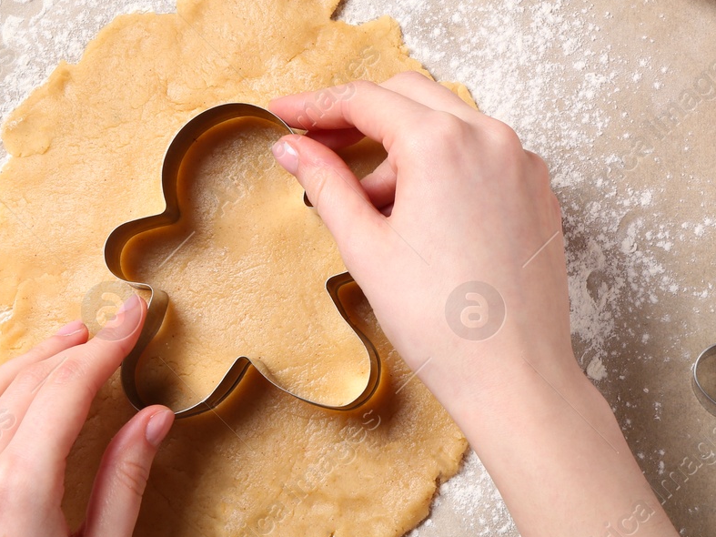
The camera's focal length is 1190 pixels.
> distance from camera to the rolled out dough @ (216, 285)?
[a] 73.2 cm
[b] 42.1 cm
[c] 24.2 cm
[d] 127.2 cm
b
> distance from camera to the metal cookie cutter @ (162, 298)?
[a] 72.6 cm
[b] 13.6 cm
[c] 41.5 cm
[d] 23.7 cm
c
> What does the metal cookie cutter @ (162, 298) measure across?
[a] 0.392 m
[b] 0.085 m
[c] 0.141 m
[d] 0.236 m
b
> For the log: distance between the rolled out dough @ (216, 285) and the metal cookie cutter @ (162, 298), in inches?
0.8 in
